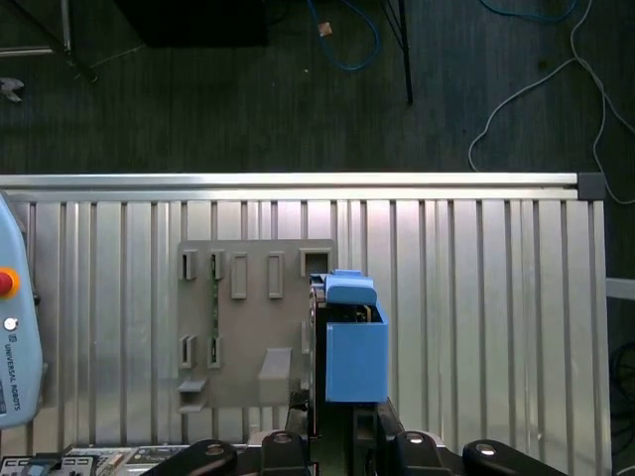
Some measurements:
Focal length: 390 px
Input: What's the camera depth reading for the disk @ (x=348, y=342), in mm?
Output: 119 millimeters
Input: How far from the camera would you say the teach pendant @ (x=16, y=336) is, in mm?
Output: 465 millimeters
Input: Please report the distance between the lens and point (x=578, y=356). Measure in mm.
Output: 533 millimeters
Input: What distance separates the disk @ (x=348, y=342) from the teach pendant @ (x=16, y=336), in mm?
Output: 514 millimeters
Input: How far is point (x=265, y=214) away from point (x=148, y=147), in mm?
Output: 994 millimeters
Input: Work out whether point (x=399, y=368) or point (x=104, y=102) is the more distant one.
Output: point (x=104, y=102)
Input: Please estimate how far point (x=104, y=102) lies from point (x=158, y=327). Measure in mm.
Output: 1135 millimeters
